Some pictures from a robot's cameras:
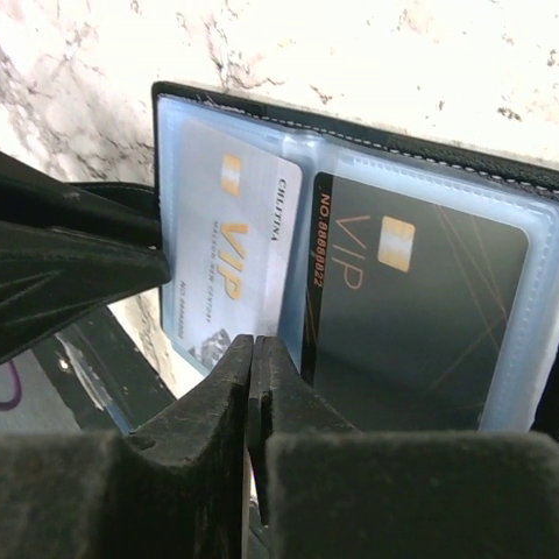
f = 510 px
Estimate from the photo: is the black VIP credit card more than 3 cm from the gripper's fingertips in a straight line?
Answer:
Yes
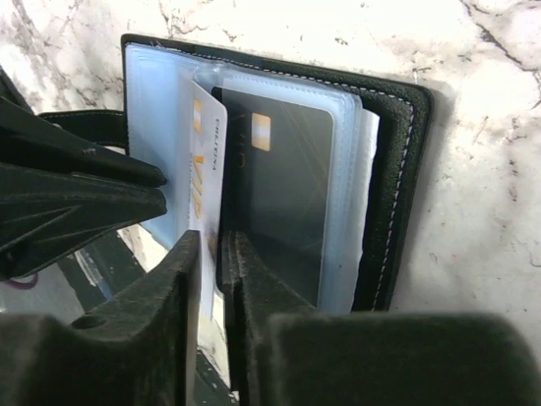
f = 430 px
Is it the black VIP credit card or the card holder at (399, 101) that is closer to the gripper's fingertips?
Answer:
The black VIP credit card
